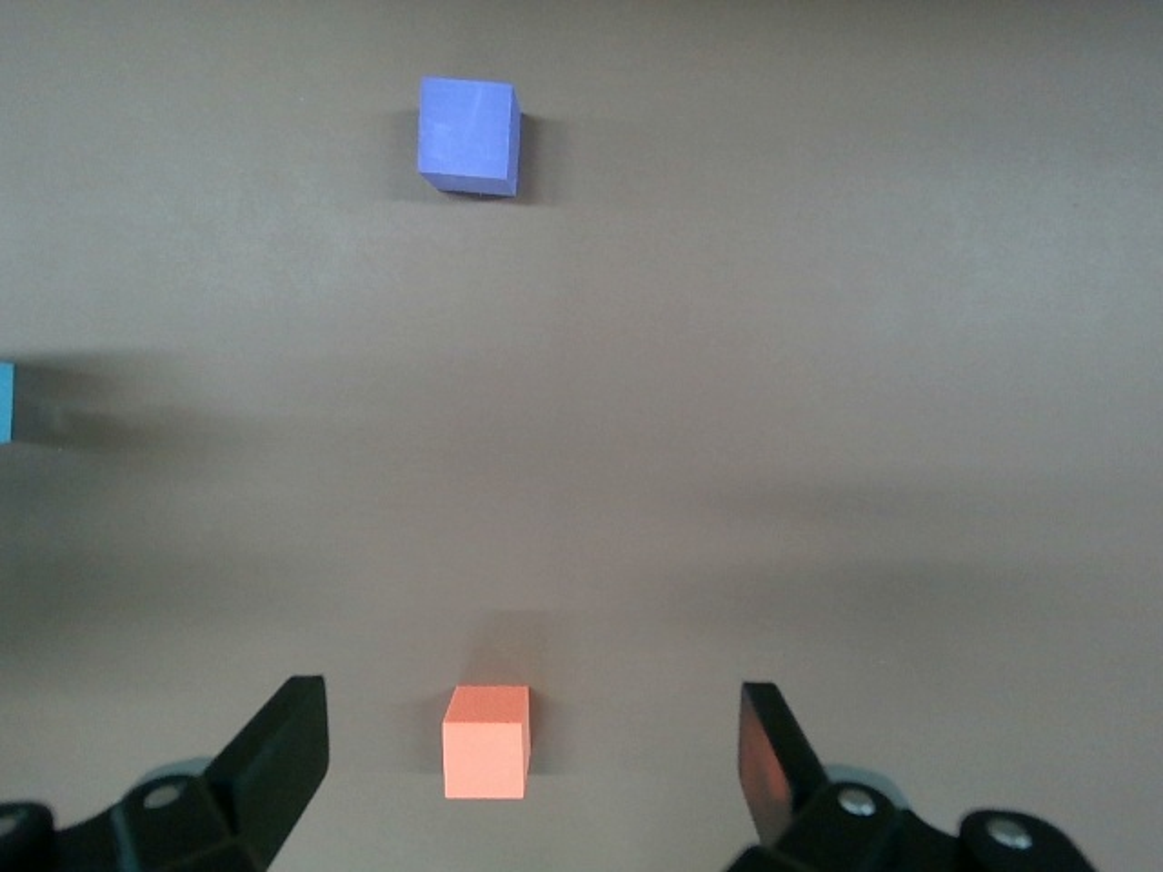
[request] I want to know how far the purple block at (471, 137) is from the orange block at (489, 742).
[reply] ~434 mm
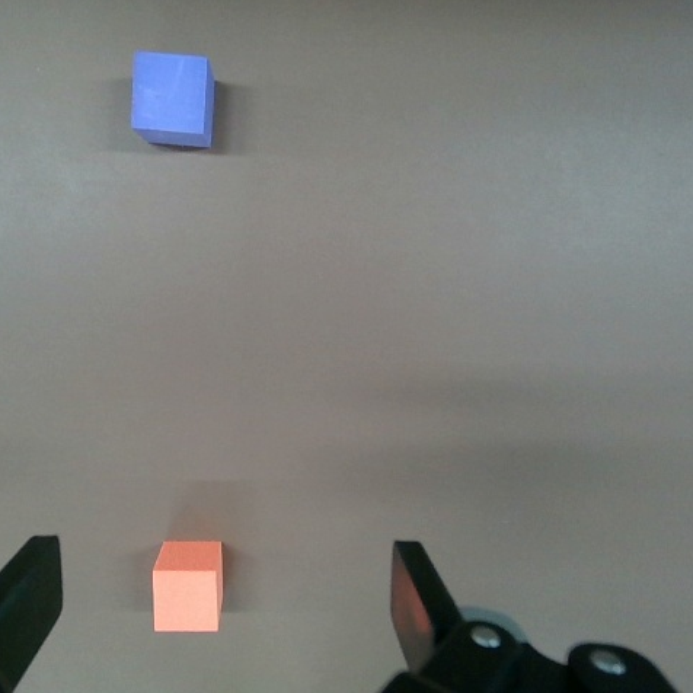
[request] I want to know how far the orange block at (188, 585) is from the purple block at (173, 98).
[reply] ~434 mm
